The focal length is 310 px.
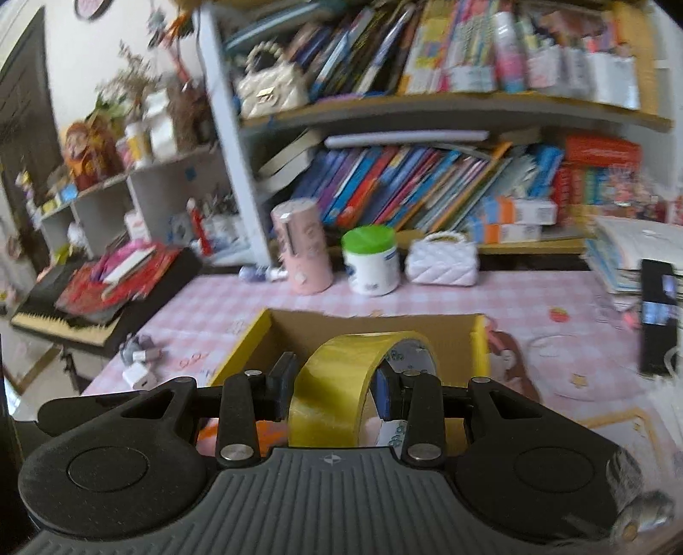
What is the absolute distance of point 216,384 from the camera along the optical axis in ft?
0.899

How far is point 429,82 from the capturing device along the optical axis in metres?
0.485

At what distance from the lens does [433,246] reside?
1.791 ft

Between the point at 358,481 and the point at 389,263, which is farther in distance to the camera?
the point at 389,263

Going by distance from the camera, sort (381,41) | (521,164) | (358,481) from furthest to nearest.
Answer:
(521,164)
(381,41)
(358,481)

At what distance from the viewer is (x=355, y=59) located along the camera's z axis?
488 millimetres

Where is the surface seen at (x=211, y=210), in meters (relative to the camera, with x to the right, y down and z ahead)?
(-0.356, -0.222, 0.900)

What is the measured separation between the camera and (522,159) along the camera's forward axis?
51.4cm

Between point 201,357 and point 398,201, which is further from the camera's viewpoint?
point 398,201

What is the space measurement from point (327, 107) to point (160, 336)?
1.756 ft

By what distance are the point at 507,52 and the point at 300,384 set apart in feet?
2.008

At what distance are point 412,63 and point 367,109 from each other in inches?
5.17

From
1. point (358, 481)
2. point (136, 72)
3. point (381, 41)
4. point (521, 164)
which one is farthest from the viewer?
point (136, 72)

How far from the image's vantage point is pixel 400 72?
0.495m

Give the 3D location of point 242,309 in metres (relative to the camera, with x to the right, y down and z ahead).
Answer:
(-0.167, 0.049, 0.594)

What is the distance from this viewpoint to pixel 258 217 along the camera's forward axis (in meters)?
0.639

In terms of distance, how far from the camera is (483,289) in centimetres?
51.1

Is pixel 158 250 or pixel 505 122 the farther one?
pixel 158 250

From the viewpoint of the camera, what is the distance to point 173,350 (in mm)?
519

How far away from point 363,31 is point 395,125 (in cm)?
20.5

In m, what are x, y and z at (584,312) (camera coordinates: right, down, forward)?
(0.415, 0.047, 0.398)

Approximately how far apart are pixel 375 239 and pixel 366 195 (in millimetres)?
145

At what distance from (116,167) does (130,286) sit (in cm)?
46.3
